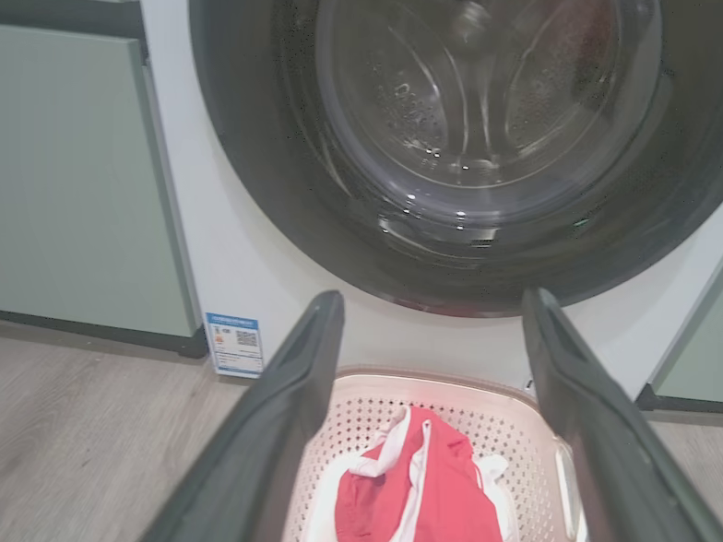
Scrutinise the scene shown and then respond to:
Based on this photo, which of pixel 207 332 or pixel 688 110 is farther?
pixel 207 332

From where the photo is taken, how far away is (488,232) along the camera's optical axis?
0.479 meters

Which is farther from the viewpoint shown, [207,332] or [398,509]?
[207,332]

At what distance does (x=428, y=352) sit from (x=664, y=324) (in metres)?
0.310

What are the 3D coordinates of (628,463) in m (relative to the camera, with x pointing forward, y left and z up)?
(0.056, -0.037, -0.027)

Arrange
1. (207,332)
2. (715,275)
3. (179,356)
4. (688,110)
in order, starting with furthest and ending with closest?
1. (179,356)
2. (207,332)
3. (715,275)
4. (688,110)

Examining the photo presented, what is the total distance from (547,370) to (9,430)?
2.670 ft

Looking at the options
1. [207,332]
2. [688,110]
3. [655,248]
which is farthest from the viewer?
[207,332]

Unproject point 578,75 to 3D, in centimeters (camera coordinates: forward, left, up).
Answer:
(39.9, -20.3, 18.7)

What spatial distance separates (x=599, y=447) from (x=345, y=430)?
0.552 meters

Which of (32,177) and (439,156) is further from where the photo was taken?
(32,177)

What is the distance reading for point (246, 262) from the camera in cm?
57.9

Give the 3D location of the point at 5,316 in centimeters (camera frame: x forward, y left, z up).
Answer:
(74.6, 51.6, -6.8)

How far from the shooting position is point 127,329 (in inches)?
28.34

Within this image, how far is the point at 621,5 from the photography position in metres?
0.339

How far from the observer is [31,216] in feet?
2.017

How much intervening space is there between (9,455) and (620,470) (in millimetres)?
801

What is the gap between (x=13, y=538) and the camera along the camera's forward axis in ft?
1.848

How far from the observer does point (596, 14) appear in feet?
1.164

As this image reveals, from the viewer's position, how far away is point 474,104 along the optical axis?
45.0 cm

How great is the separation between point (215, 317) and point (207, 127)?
265 mm

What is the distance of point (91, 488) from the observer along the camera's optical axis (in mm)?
613

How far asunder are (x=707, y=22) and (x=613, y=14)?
75 mm
